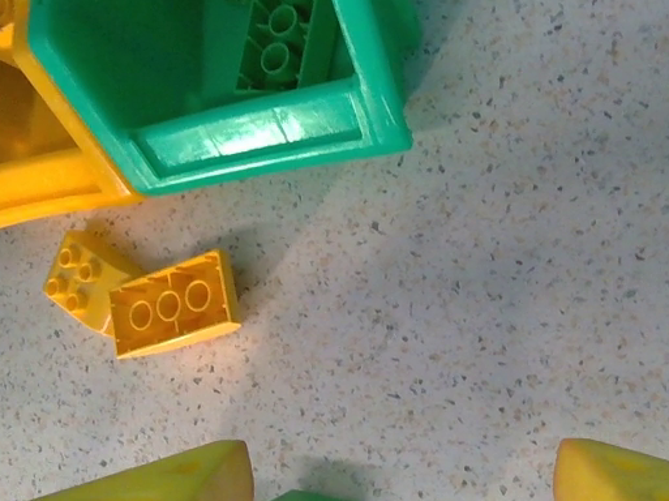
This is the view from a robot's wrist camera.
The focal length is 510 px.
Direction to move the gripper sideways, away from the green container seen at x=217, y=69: right.
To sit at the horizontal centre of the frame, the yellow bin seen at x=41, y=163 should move right.
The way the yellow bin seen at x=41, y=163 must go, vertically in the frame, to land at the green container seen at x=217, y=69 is up.
